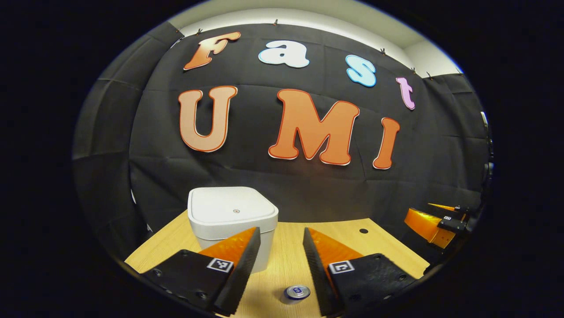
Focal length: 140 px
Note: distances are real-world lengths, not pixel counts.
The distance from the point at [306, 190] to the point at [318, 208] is 117 mm.
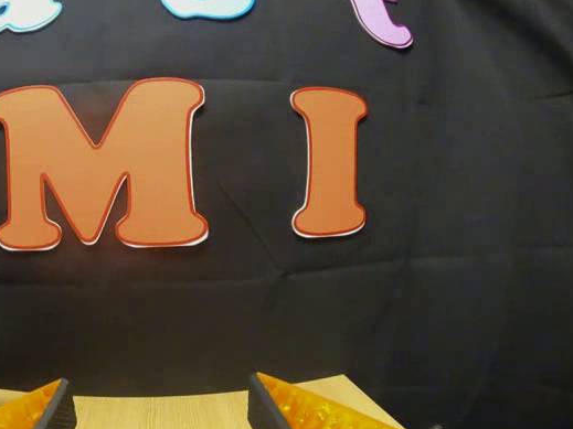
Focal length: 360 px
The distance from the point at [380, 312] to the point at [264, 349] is 302 mm.
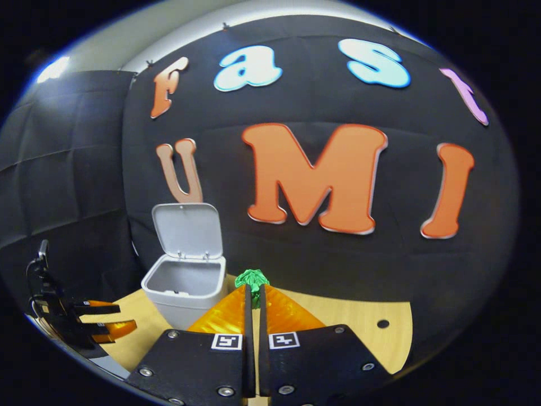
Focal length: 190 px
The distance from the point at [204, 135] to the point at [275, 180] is 279 mm.
